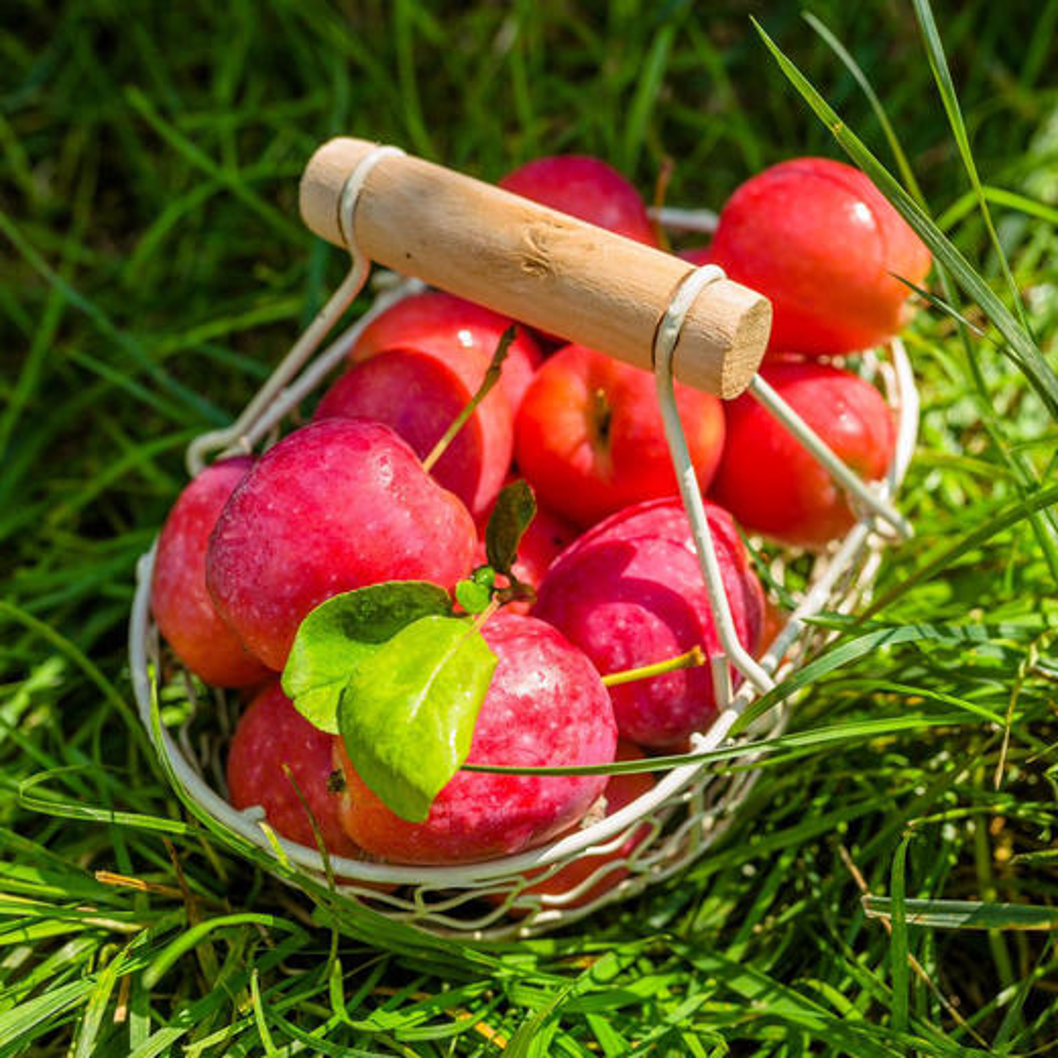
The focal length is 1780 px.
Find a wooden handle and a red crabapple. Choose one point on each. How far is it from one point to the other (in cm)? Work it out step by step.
Wooden handle: at (538, 265), depth ≈ 33.9 cm
Red crabapple: at (505, 733), depth ≈ 32.7 cm
Gap across the image ≈ 8.8 cm
Depth gap = 33.9 - 32.7 = 1.2 cm
Distance = sqrt(gap across the image^2 + depth gap^2) = sqrt(8.8^2 + 1.2^2) = 8.9 cm
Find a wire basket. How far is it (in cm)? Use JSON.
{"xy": [680, 790], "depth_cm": 35.0}
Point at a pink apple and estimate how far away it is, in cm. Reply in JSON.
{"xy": [330, 530], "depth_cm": 33.5}
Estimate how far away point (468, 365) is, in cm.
38.7
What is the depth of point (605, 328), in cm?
33.1
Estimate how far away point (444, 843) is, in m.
0.329
